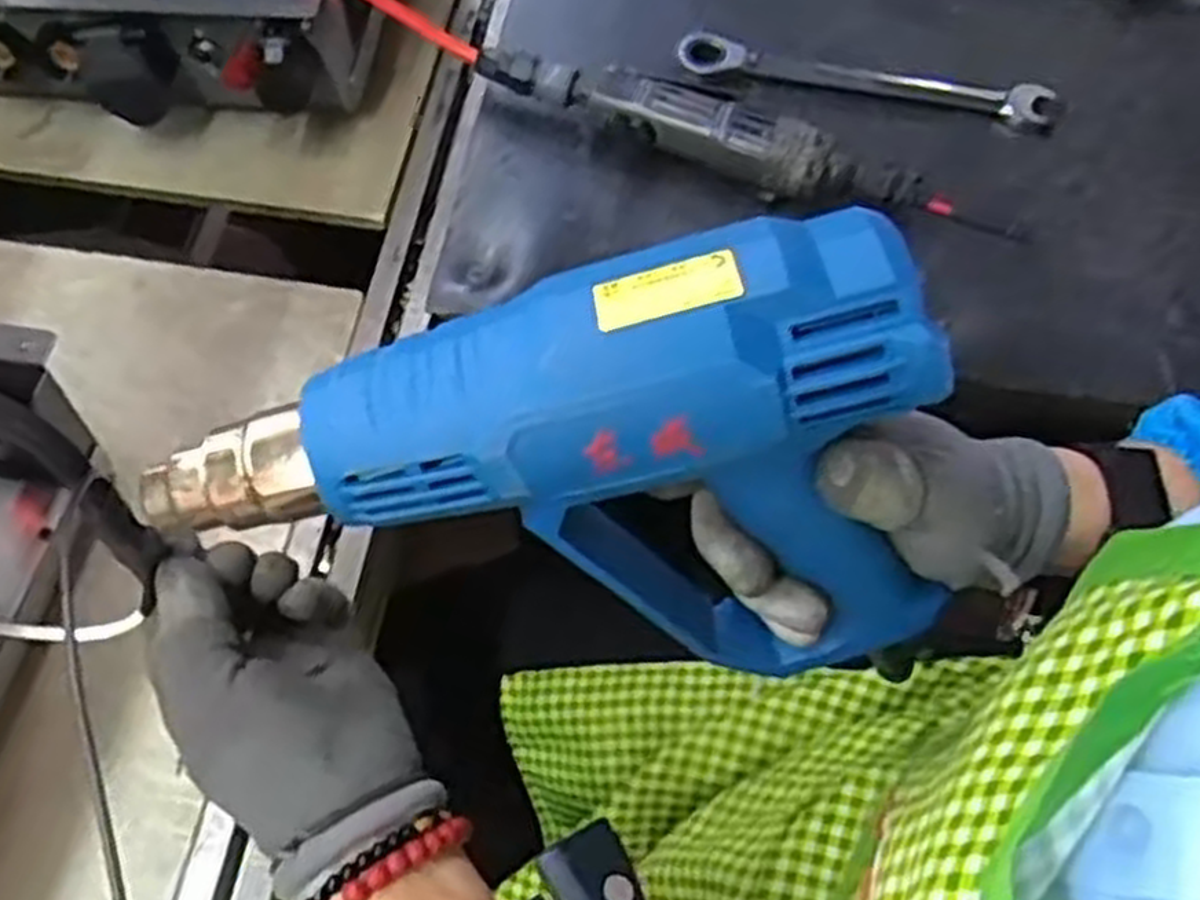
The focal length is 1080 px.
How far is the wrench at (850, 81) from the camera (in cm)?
67.7
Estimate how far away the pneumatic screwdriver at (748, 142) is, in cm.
62.8
